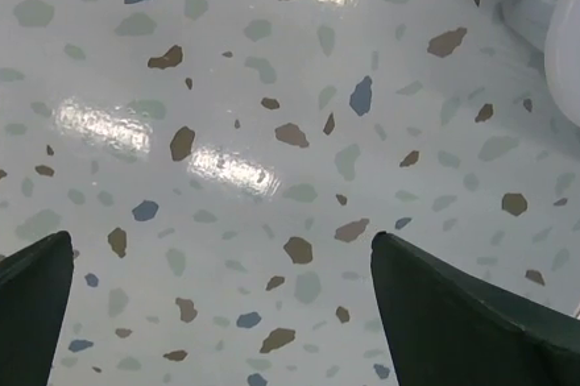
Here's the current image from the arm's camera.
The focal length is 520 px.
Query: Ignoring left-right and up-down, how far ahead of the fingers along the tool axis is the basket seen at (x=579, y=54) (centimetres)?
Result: 6.6 centimetres
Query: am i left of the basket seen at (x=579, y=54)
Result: yes
